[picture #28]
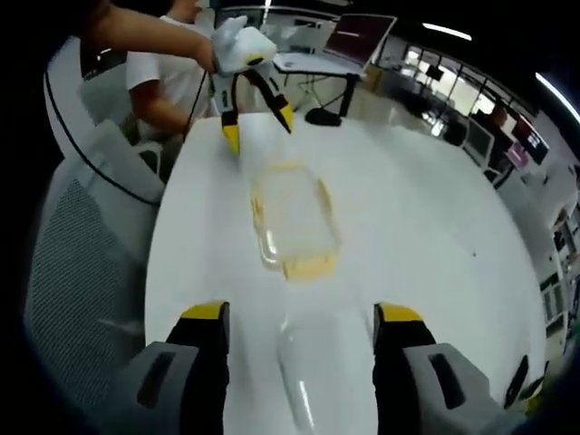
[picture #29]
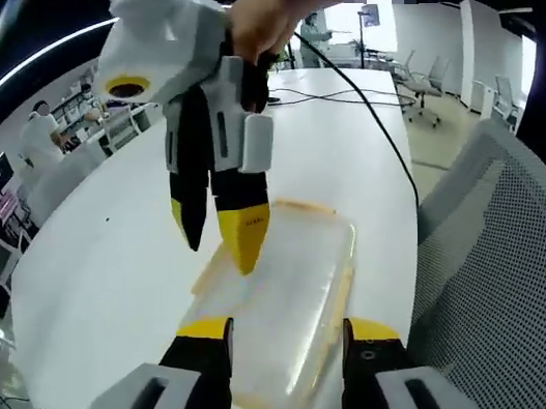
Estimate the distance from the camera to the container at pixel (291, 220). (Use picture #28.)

Approx. 266 mm

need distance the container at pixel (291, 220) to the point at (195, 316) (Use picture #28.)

Approx. 197 mm

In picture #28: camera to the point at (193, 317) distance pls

Approx. 80 mm

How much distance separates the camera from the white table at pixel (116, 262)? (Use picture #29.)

Approx. 299 mm

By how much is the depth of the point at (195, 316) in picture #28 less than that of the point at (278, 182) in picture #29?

292 mm

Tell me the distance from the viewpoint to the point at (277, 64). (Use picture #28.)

Approx. 412 mm

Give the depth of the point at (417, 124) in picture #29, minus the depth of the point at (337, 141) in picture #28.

1910 mm

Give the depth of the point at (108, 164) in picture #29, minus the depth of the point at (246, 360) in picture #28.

606 mm

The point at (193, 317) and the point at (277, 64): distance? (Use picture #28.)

Approx. 596 mm

